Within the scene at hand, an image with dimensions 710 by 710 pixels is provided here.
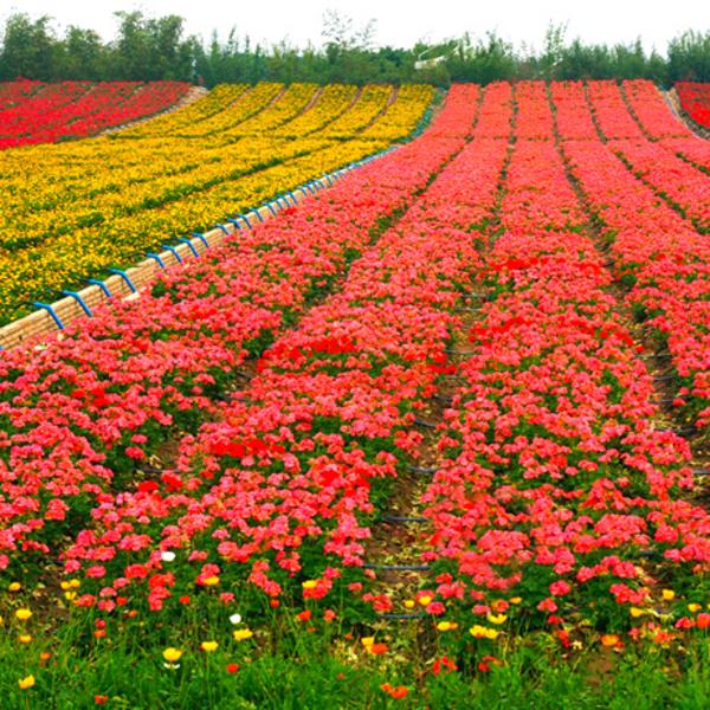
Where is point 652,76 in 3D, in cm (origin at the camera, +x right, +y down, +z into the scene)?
(2750, -2575, 7681)

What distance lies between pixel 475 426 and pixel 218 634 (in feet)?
13.9

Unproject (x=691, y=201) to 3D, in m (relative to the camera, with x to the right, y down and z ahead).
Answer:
(9.30, -4.23, 22.97)

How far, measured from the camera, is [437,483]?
27.0 feet

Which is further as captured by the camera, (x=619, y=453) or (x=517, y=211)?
(x=517, y=211)

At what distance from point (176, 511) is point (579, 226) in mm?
15795

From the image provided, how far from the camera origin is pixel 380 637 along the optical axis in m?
6.30

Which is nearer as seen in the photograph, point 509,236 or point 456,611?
point 456,611

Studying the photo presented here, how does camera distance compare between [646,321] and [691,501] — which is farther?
[646,321]

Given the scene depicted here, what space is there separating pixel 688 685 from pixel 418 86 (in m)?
73.6

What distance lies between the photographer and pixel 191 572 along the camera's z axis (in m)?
6.47

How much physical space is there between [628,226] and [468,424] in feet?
41.9

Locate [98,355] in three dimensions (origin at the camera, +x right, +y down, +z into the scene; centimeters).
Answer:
(-335, 1, 1088)

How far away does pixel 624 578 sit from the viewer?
629 cm

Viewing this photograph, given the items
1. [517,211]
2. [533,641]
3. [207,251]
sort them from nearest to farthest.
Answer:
[533,641] → [207,251] → [517,211]

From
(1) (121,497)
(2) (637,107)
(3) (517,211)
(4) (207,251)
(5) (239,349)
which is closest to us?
(1) (121,497)

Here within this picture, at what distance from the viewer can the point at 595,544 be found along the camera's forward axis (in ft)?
21.2

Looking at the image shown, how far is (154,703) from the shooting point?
16.2 feet

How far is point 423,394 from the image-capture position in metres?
10.4

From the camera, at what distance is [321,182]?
3039cm

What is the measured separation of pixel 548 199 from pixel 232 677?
20.8m

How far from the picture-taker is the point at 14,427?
909 cm

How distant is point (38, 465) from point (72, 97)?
74.9 m
